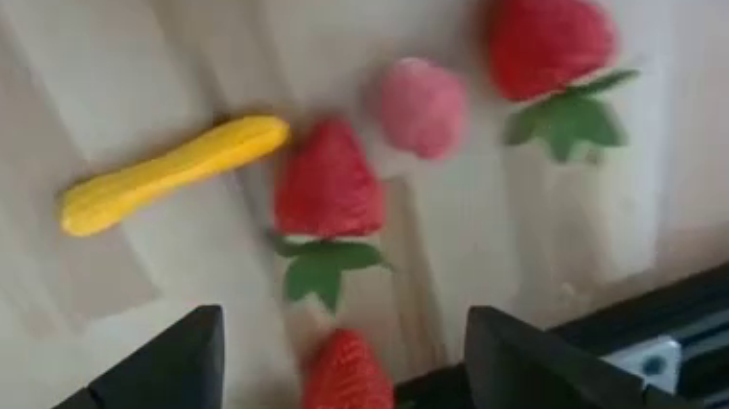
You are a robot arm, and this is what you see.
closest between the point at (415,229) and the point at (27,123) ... the point at (27,123)
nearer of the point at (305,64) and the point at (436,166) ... the point at (305,64)
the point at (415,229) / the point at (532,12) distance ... 78 mm
